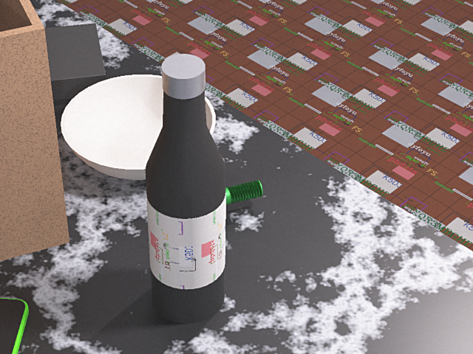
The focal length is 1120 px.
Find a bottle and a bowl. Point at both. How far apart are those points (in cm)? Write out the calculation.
Bottle: at (185, 200), depth ≈ 80.9 cm
Bowl: at (119, 124), depth ≈ 107.9 cm
Offset across the image ≈ 10.3 cm
Depth offset = 107.9 − 80.9 = 27.0 cm
Straight-line distance = √(offset across the image² + depth offset²) = √(10.3² + 27.0²) = 28.9 cm
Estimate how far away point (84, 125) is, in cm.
105.7
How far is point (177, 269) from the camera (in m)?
0.857
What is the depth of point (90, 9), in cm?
284.8
